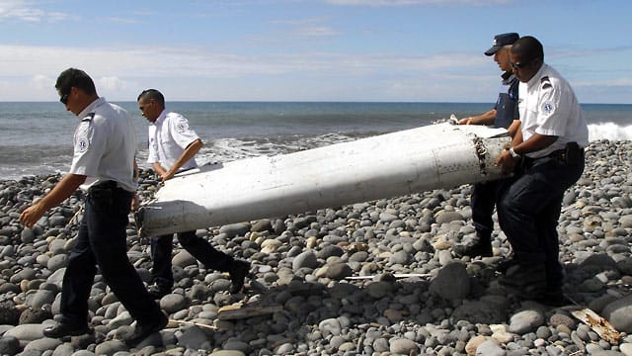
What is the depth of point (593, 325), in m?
4.102
